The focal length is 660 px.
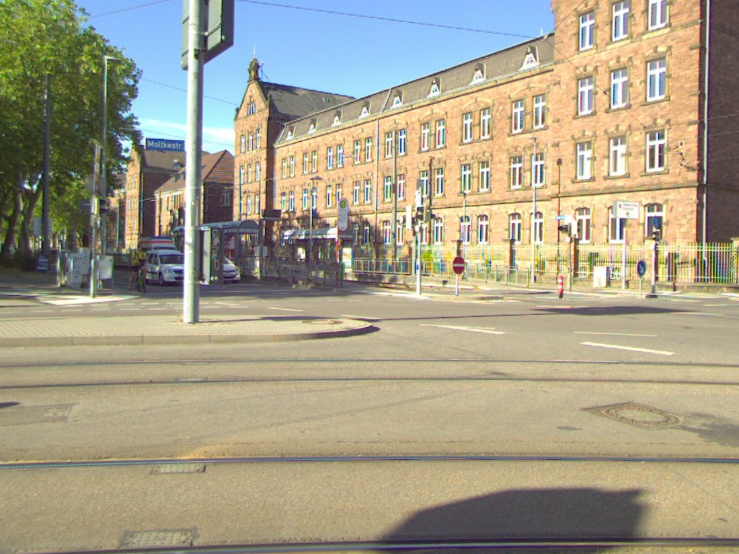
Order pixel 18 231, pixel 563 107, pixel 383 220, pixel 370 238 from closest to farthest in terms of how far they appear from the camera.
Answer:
pixel 563 107
pixel 18 231
pixel 370 238
pixel 383 220

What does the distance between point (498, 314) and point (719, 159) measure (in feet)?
93.0

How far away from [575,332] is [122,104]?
41906 mm

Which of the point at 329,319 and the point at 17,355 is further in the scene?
the point at 329,319

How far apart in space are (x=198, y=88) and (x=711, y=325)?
10863 millimetres

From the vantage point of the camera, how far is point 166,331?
10.1 metres

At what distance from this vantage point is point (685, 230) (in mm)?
35473

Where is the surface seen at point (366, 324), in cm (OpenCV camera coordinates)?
(-7, 80, 1176)

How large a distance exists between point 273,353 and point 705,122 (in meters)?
34.1

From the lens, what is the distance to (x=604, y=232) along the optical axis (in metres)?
39.6

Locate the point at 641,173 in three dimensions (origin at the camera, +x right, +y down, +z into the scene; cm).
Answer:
(1509, -554, 3742)

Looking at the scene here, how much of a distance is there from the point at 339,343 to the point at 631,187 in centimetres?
3268

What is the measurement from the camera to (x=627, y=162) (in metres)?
38.1

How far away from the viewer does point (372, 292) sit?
21.5m

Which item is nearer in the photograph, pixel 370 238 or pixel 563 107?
pixel 563 107

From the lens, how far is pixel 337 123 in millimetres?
65629

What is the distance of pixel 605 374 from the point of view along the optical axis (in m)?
8.03

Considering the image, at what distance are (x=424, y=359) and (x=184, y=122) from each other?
618cm

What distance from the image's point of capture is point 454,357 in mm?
8864

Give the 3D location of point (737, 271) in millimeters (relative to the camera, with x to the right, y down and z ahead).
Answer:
(18297, -293, 34023)

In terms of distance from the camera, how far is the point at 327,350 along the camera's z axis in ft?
30.4

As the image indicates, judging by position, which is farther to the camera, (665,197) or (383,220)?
(383,220)

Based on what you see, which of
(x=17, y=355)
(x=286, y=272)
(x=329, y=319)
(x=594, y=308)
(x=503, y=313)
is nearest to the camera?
(x=17, y=355)
